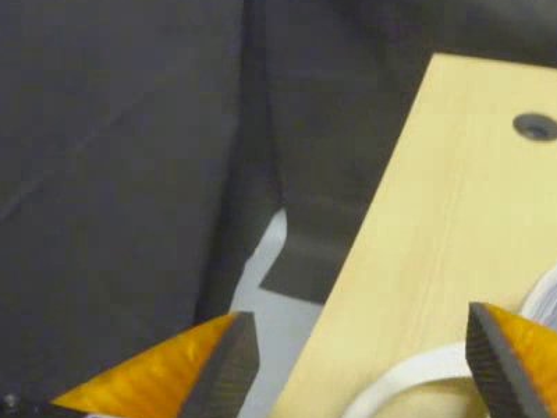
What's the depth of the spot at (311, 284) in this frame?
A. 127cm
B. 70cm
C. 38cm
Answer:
A.
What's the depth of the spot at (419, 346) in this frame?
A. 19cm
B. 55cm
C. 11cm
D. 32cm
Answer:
D.
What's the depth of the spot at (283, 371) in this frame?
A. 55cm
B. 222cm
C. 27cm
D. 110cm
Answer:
D.
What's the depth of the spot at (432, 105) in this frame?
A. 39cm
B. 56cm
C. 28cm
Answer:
B.
